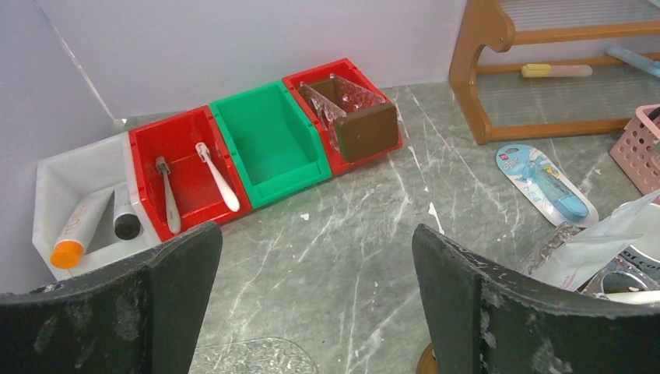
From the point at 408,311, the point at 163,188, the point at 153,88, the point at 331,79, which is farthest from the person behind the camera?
the point at 153,88

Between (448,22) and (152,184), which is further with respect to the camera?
(448,22)

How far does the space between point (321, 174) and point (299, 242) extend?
0.10 meters

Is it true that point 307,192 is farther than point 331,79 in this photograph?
No

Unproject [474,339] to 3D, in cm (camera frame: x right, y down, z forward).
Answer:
(3.7, 3.8, 8.5)

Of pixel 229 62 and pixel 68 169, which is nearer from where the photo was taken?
pixel 68 169

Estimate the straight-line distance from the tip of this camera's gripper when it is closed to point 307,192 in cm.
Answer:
35.0

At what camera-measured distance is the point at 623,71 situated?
2.038 ft

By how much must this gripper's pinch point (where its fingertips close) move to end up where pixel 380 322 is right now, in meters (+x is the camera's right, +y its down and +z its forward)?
(0.064, 0.134, 0.232)

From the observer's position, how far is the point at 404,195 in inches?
19.15

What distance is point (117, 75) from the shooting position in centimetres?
58.1

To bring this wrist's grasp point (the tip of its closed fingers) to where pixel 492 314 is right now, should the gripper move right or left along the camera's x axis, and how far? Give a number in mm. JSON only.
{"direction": "right", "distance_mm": 43}

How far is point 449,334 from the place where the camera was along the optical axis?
4.04 inches

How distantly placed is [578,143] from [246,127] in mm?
537

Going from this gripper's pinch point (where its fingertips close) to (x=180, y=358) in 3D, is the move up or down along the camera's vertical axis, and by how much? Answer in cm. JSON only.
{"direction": "down", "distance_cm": 3.8}

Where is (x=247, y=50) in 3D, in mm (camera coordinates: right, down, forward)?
(-139, -236, 569)

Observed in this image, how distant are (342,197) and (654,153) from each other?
0.41 metres

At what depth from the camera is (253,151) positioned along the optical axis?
1.811 feet

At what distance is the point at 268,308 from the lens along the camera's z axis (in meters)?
0.40

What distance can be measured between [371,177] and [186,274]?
416 mm

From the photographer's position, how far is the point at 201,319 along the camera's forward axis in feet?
0.42

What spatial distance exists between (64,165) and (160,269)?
498 millimetres

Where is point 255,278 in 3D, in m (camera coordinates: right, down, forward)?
(-0.092, 0.112, 0.422)

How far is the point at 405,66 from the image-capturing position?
0.62 m

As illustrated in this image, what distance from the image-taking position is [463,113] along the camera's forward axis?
58.3cm

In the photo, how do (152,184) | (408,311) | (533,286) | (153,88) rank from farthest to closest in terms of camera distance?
(153,88) > (152,184) > (408,311) > (533,286)

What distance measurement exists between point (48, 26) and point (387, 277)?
2.038ft
